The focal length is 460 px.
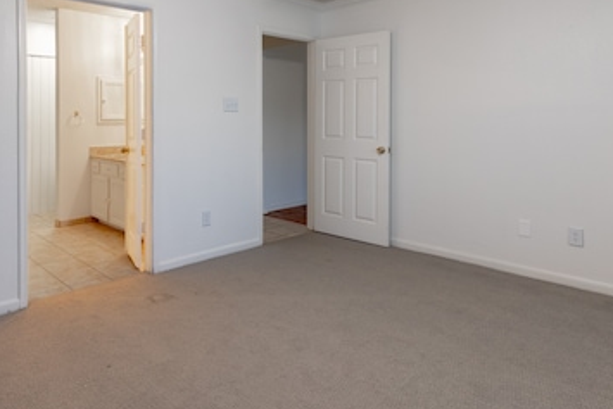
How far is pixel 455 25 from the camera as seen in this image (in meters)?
4.11

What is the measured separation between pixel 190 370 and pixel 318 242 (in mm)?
2590

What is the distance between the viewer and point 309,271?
381 cm

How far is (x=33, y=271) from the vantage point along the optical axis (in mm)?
3395

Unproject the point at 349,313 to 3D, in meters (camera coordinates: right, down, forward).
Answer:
(0.23, 0.65, 3.07)

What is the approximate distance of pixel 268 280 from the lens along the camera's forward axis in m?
3.54

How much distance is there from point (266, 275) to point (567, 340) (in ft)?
6.00

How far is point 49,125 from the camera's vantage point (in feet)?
18.0

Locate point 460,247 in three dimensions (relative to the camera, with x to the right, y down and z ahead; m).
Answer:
(1.24, 0.33, 4.35)

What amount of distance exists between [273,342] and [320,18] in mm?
3524

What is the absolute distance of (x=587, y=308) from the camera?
136 inches

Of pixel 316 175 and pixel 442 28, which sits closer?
pixel 442 28

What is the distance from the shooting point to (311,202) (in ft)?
17.0

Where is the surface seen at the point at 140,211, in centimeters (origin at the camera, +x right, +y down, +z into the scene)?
(-132, 6, 351)

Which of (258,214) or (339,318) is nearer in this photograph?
(339,318)

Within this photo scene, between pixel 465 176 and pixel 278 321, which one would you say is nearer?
pixel 278 321

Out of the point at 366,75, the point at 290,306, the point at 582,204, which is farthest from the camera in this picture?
the point at 366,75

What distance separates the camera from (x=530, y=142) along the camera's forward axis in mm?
3909

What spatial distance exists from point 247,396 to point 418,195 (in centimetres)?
287

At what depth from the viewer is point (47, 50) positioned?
17.1ft

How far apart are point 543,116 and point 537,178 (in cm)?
47

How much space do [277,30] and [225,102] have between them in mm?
1000

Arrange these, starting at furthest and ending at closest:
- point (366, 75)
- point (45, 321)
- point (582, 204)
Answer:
point (366, 75) > point (582, 204) > point (45, 321)
